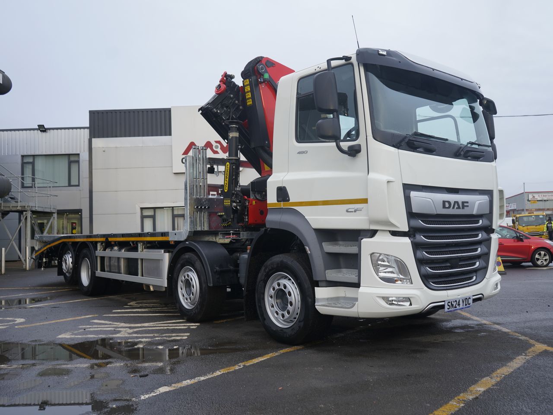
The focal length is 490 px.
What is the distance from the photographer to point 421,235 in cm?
492

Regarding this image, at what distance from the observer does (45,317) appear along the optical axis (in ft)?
26.9

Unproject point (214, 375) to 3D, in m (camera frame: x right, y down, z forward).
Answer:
(-0.59, 1.59, 4.66)

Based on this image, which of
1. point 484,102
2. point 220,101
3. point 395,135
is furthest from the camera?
point 220,101

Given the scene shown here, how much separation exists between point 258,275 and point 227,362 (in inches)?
50.9

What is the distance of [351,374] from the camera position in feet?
15.0

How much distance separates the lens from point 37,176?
2572 cm

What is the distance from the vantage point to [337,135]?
504cm

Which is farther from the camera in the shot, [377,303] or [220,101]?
[220,101]

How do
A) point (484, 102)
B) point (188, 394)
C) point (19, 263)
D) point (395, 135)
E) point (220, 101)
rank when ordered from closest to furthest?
1. point (188, 394)
2. point (395, 135)
3. point (484, 102)
4. point (220, 101)
5. point (19, 263)

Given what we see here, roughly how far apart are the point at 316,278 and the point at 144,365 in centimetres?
199

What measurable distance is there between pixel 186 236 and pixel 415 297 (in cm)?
369

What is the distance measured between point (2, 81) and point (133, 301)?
12.6 meters

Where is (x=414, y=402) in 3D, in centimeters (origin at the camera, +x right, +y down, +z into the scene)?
(106, 151, 380)

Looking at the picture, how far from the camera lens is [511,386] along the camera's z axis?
162 inches

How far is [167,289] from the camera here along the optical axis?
7691 mm

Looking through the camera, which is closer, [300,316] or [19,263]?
[300,316]

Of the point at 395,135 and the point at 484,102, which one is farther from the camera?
the point at 484,102

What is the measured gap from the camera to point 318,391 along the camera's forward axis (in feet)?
13.5

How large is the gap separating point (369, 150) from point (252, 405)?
2.64m

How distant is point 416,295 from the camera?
15.7ft

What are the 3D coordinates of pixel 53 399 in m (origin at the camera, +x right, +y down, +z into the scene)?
(-1.86, 1.60, 4.11)

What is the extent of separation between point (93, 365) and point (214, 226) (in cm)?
284
